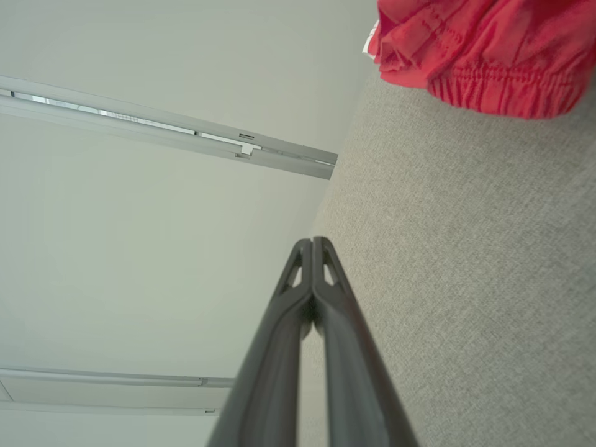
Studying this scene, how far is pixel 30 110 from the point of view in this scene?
0.620 m

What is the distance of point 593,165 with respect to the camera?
120 mm

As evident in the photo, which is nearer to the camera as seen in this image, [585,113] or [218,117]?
[585,113]

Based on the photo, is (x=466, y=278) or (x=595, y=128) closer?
(x=595, y=128)

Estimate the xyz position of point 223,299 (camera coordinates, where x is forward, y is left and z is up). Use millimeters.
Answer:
(1019, 243, -250)

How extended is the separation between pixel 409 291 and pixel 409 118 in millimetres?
139

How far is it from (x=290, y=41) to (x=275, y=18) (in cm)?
4.9

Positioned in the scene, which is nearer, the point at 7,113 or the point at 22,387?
the point at 7,113

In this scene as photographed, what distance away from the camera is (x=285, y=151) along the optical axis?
76.1 centimetres

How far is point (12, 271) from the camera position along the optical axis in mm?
841

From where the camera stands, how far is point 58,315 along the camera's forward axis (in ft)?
3.146

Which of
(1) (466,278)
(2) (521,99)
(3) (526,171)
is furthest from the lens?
(1) (466,278)

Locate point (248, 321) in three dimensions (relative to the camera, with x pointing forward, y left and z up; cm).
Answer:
(109.8, 17.2, -35.0)

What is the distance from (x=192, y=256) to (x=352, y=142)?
669 millimetres

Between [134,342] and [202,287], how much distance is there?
0.362 m

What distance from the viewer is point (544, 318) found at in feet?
0.427

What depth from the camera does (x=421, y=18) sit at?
4.61 inches

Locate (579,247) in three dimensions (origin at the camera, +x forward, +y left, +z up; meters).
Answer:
(0.121, -0.115, -0.010)

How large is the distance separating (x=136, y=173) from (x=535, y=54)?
2.582 feet

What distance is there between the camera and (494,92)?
117 mm

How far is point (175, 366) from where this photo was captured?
1202mm

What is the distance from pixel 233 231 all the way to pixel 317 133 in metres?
0.354

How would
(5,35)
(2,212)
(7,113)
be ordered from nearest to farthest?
(5,35)
(7,113)
(2,212)
